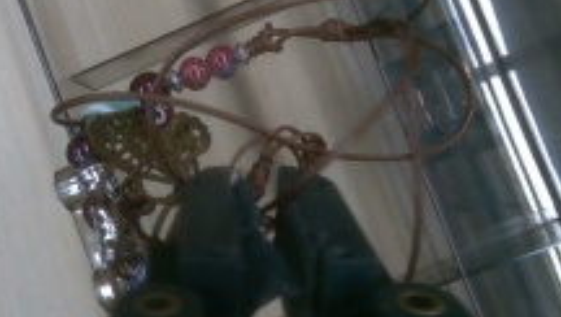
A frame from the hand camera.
Checking: how far is the surface at column 398, row 183 from my camera right now? -> 211 mm.
Distance of the surface at column 120, row 32 from the lens? -> 202 mm.
Where along the depth axis is the surface at column 388, row 224, counting from the camera? -> 211 mm.
Has the surface at column 79, row 9 got more than 400 mm of space between it and the camera? -> No.
the depth at the surface at column 320, row 100? -> 209 mm.
